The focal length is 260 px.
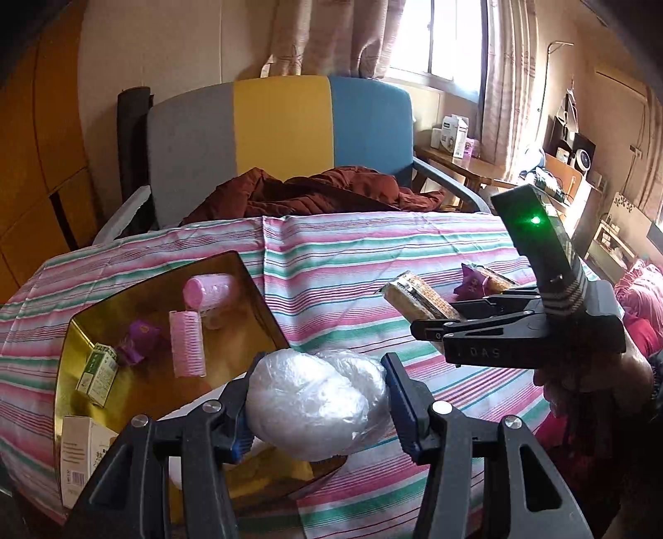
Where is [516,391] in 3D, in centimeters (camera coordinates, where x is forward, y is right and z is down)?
(22.2, 22.5, 12.0)

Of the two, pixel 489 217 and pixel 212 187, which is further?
pixel 212 187

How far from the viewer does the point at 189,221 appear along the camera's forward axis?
0.548 metres

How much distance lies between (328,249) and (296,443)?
35.8 centimetres

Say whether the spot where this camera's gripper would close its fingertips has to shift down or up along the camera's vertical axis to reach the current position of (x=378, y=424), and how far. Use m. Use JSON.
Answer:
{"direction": "down", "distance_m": 0.020}

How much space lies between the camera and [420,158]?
4.051 ft

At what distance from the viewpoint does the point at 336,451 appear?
81mm

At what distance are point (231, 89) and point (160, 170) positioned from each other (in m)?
0.420

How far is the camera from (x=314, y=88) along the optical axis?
2.503 ft

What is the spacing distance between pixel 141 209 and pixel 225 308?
92.2 cm

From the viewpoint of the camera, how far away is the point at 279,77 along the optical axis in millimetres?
724

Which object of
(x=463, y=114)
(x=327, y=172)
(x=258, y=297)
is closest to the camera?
(x=258, y=297)

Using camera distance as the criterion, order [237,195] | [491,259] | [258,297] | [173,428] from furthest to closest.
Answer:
[237,195] → [491,259] → [258,297] → [173,428]

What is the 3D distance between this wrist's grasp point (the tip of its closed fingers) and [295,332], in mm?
173

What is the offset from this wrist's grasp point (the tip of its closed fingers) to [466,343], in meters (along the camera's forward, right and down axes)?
(0.005, 0.086, -0.002)

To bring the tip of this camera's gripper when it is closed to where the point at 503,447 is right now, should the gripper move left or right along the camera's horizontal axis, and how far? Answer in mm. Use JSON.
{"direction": "right", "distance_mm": 54}

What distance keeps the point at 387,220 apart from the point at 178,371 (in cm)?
45.5

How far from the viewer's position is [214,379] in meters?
0.238

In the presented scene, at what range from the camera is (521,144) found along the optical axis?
1088 mm

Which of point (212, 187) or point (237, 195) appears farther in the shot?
point (212, 187)

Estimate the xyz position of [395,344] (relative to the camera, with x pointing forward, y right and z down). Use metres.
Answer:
(0.276, 0.078, 0.062)

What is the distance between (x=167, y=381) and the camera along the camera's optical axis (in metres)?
0.229

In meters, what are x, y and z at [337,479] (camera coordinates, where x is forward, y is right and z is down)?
(0.171, 0.009, 0.159)

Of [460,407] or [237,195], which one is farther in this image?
[237,195]

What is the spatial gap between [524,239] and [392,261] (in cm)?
29.2

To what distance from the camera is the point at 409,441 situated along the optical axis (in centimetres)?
7.0

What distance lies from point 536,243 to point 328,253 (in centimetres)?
32.4
